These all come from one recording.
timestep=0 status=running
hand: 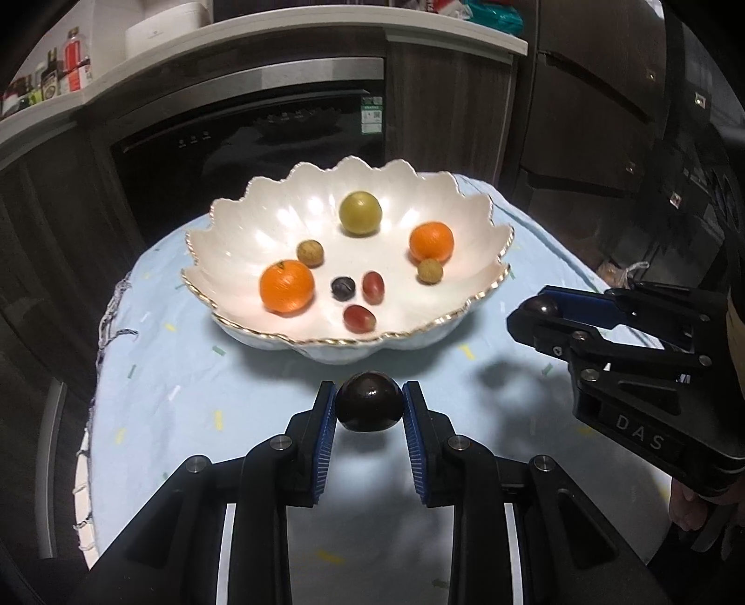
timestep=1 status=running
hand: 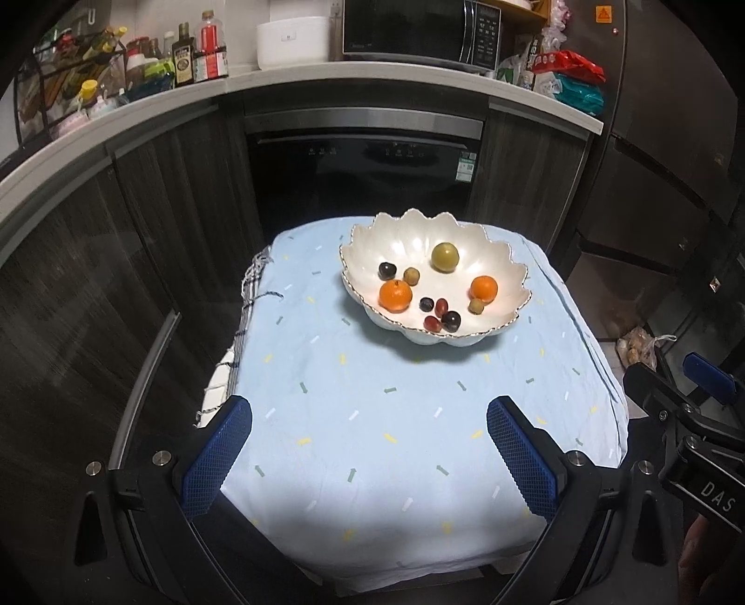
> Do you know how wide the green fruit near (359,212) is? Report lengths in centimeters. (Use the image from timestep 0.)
4.5cm.
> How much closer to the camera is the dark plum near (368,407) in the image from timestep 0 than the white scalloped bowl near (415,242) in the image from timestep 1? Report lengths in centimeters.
38.4cm.
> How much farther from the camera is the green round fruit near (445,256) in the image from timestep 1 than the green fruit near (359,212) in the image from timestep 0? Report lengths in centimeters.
16.0cm.
